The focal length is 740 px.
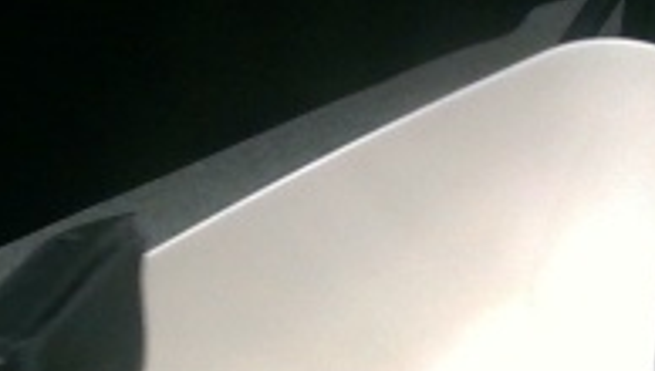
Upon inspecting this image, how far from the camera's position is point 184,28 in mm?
1222

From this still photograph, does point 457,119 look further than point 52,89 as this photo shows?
No

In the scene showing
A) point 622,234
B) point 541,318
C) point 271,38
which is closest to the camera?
point 622,234

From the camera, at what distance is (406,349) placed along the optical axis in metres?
0.343

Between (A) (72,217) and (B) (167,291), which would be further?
(A) (72,217)

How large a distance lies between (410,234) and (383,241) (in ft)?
0.045

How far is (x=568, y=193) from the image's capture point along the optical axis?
0.334 meters

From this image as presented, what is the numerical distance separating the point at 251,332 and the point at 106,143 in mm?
1055

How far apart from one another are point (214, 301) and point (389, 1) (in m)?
1.194

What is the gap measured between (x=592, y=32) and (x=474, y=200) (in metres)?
1.222

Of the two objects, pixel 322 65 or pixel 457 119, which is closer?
pixel 457 119

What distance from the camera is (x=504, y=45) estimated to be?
62.97 inches

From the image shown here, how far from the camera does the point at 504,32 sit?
156.0 cm

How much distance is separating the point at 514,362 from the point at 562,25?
1.382m

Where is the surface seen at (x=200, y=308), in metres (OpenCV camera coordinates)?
(-0.046, 0.045, 0.264)

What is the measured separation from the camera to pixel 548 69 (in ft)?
0.948

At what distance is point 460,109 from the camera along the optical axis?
0.283 m

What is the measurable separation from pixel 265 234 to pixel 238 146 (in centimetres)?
117.0

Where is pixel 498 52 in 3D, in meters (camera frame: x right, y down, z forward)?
(0.365, -0.285, 1.590)

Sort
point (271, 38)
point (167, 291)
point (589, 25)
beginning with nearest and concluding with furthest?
1. point (167, 291)
2. point (271, 38)
3. point (589, 25)

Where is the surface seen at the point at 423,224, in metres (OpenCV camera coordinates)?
(0.040, 0.016, 0.308)

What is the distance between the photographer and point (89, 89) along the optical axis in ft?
3.944

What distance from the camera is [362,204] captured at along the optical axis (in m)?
0.284
